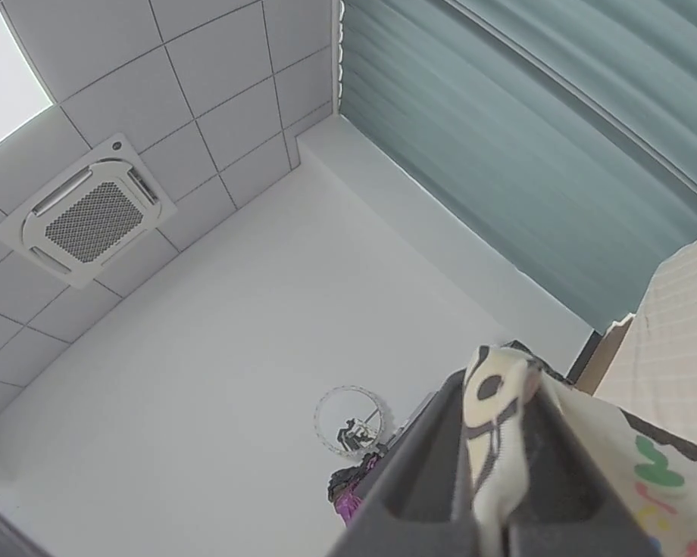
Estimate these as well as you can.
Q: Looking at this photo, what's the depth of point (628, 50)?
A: 105 cm
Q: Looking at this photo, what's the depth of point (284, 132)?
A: 314 cm
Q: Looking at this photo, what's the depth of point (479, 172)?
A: 240 cm
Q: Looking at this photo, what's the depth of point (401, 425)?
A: 288 cm
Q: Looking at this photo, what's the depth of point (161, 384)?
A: 313 cm
